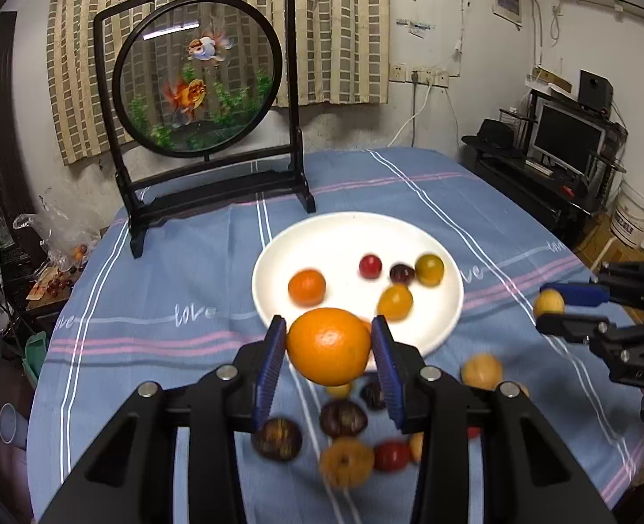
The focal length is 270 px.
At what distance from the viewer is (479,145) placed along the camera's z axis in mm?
1055

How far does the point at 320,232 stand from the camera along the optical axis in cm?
40.3

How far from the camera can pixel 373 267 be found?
33.4cm

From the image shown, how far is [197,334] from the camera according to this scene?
286 millimetres

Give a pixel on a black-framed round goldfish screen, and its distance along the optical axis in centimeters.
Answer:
(200, 98), 36.5 centimeters

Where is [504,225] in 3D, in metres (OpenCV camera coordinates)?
(0.343, -0.065, 0.424)

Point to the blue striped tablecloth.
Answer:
(173,290)

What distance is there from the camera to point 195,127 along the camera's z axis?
1.286 feet

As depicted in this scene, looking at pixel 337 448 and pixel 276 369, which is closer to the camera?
pixel 276 369

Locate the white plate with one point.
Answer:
[328,237]

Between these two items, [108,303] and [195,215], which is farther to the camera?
[195,215]

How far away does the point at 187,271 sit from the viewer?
1.209ft

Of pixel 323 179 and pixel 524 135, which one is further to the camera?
pixel 524 135

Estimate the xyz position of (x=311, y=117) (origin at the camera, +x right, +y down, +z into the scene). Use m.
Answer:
(-0.045, -0.608, 1.036)

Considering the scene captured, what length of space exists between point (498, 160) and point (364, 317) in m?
1.277

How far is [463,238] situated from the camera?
40.0 centimetres

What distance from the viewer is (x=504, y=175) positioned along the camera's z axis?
0.981 meters

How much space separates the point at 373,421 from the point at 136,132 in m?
0.538

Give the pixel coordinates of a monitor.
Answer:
[565, 139]

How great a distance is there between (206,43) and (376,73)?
0.776m

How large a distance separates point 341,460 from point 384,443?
3.9 cm
